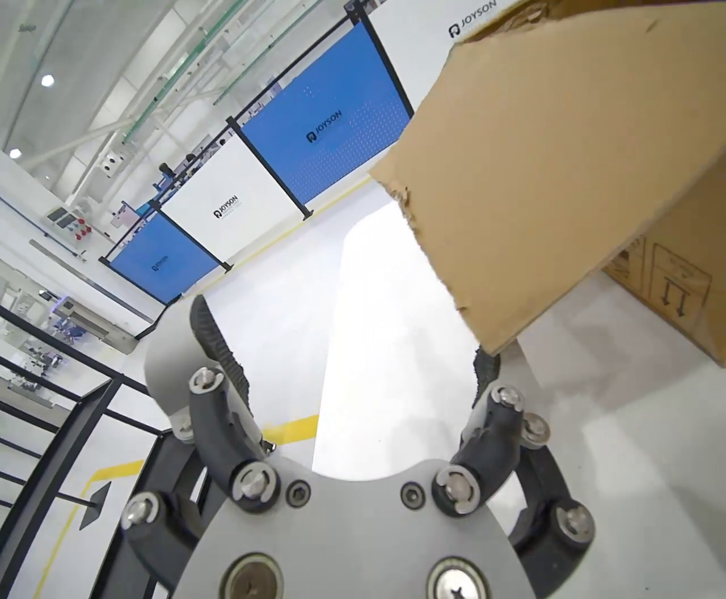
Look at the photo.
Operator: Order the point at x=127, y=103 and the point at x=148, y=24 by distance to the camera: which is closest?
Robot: The point at x=148, y=24.
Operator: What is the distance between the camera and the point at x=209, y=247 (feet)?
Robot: 11.2 feet.
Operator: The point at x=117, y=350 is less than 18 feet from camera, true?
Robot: Yes.
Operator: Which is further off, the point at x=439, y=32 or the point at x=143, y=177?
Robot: The point at x=143, y=177.
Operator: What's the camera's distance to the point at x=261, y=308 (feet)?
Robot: 7.2 feet.
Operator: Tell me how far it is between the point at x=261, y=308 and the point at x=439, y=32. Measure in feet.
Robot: 8.6 feet.
